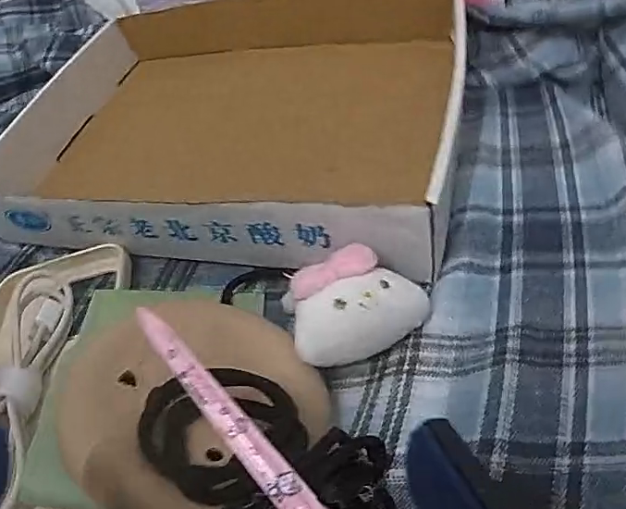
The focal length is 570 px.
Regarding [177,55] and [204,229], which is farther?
[177,55]

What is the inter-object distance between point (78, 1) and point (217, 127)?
269 millimetres

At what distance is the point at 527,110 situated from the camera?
266mm

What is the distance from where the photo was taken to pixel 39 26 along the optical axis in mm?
447

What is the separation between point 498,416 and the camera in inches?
6.15

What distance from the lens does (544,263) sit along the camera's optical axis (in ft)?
0.64

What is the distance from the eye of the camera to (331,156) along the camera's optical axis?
26.3 cm

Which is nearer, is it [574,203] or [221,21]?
[574,203]

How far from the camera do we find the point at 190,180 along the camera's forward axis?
27.4 cm

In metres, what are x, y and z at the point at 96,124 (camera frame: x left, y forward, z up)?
(0.136, 0.338, 0.084)

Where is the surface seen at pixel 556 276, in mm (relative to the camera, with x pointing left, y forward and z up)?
(-88, 190, -7)

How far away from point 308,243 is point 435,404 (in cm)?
7.4

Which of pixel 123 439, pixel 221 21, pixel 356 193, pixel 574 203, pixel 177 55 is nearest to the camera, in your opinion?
pixel 123 439

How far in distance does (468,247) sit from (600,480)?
0.10 m

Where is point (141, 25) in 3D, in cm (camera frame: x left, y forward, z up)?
(11.3, 35.8, 16.0)

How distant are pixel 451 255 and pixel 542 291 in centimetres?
3.7

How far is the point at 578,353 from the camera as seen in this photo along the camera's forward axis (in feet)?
0.54

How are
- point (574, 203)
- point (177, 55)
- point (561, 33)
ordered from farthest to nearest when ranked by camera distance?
point (177, 55) → point (561, 33) → point (574, 203)

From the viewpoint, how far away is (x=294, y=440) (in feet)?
0.44

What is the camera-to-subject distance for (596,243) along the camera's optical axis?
19.6cm

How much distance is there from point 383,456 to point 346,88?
211 millimetres

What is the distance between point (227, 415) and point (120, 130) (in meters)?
0.25

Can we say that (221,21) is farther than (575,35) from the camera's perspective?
Yes
